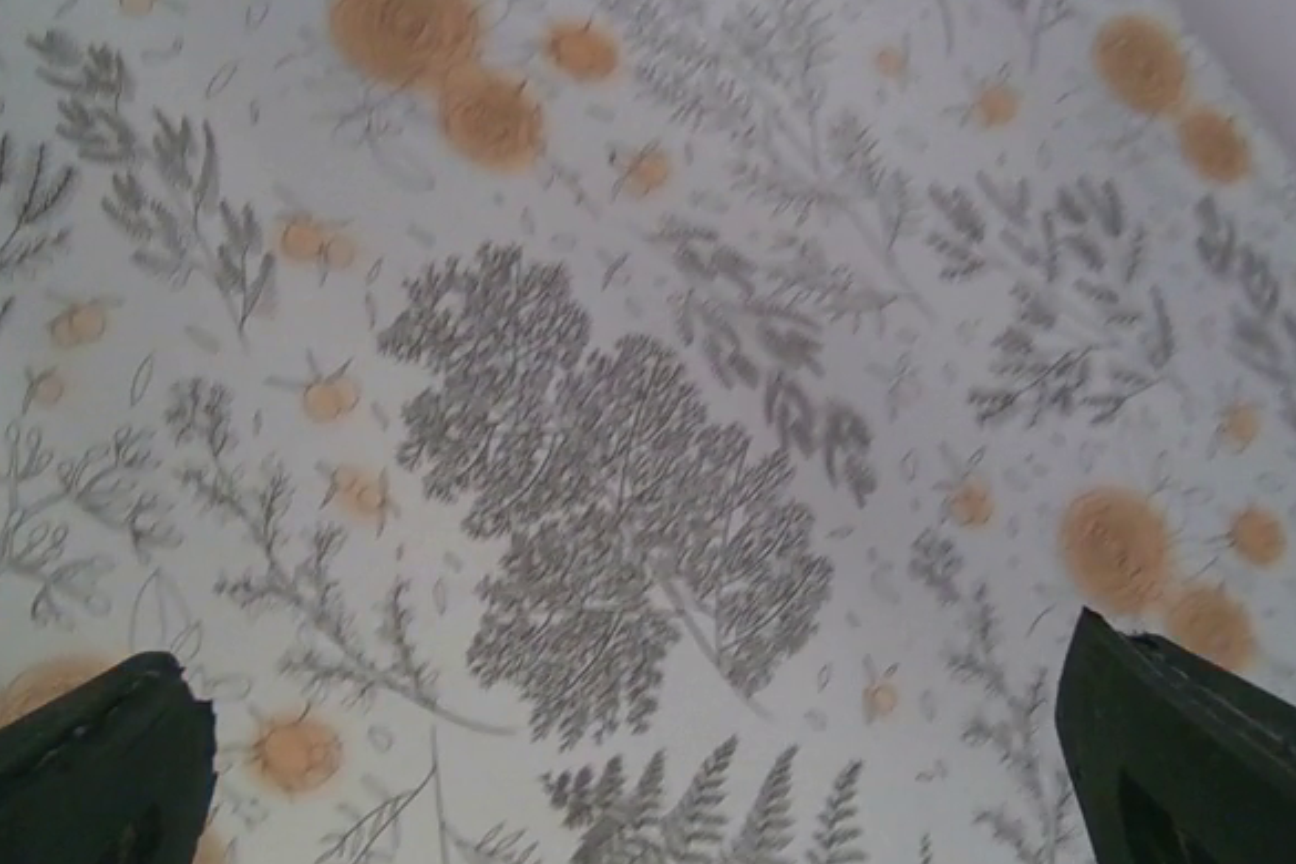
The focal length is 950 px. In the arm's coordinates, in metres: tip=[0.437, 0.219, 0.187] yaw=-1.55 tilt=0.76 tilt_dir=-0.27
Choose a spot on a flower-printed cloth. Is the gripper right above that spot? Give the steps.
Flower-printed cloth: pixel (537, 280)
Going straight down, the gripper lands at: (498, 655)
Offset right in the image ≈ 0.007 m
Offset up in the image ≈ 0.108 m
Image right, in the arm's axes = (cos(yaw), sin(yaw)) = (cos(-1.55), sin(-1.55)) = (0.021, -1.000)
Image up, in the arm's axes = (-sin(yaw), cos(yaw)) = (1.000, 0.021)
Move = offset right * image right + offset up * image up = 0.007 * (0.021, -1.000) + 0.108 * (1.000, 0.021) = (0.108, -0.005) m
New position = tip + move = (0.437, 0.219) + (0.108, -0.005) = (0.545, 0.214) m
Length of the move = sqrt(0.108^2 + (-0.005)^2) = 0.108 m
Lined up (within 0.02 m)? 0.108 >= 0.02, so no
